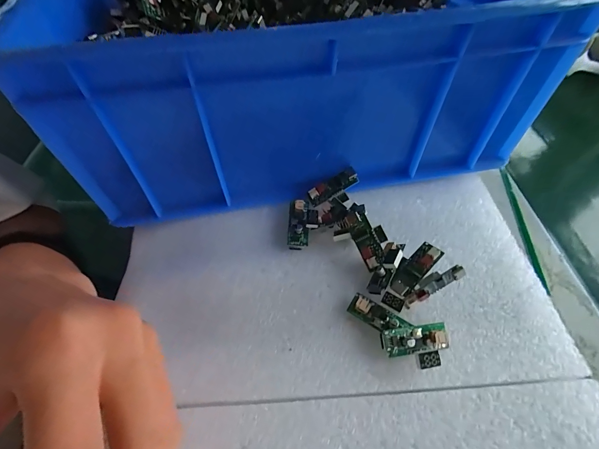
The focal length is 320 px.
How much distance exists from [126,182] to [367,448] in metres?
0.204

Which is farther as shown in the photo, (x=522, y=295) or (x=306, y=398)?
(x=522, y=295)

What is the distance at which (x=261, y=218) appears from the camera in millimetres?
235

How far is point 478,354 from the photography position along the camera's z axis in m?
0.178

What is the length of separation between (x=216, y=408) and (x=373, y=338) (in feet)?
0.298

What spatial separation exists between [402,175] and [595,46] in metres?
0.392

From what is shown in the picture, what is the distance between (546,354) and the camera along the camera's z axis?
0.578 feet

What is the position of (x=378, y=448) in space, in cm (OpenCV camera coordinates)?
(3.8, 10.7, 15.2)

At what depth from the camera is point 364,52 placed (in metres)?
0.158

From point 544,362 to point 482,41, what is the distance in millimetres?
176

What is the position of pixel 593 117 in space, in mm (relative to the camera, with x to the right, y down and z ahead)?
(422, -154, 458)

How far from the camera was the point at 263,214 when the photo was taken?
0.779ft

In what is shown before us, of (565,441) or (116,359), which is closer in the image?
(116,359)

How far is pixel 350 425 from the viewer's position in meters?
0.158

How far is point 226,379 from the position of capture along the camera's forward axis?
0.172 meters

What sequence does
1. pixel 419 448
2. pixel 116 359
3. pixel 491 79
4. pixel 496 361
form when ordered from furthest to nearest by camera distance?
pixel 491 79 → pixel 496 361 → pixel 419 448 → pixel 116 359

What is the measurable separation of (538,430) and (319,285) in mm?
130

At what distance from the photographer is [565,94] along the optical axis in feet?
1.510

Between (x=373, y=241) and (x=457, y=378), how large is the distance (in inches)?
3.47

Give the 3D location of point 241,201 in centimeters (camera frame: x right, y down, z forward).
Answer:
(-4.4, -1.7, 24.1)

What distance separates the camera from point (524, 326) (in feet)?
0.611

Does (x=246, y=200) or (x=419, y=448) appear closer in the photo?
(x=419, y=448)

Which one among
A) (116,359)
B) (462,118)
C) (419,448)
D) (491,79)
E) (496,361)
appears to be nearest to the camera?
(116,359)
